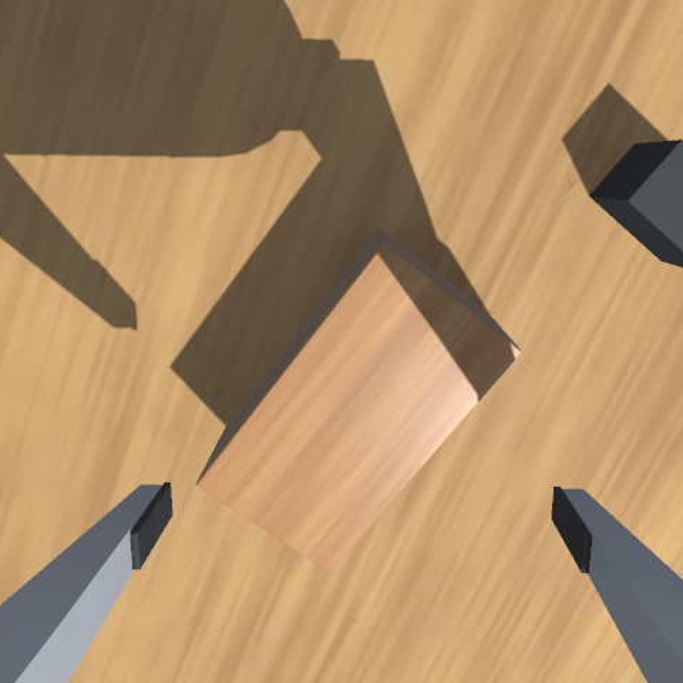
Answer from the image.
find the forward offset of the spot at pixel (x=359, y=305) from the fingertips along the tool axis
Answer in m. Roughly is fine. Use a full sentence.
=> The forward offset of the spot at pixel (x=359, y=305) from the gripper's fingertips along the tool axis is 0.02 meters.
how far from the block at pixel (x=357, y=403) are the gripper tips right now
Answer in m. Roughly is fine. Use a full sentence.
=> The gap from the gripper tips to the block at pixel (x=357, y=403) is around 0.03 meters.
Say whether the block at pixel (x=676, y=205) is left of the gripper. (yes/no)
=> No.
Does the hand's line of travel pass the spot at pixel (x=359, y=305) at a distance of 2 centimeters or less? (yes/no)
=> No.
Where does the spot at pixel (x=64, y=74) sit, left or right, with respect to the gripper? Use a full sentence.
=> To grasp the spot at pixel (x=64, y=74), the jaws have to slide left.
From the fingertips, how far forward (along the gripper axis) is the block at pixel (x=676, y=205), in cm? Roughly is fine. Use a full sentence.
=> Depth-wise, along the approach, the block at pixel (x=676, y=205) lies in front of the fingers by 3 centimeters.
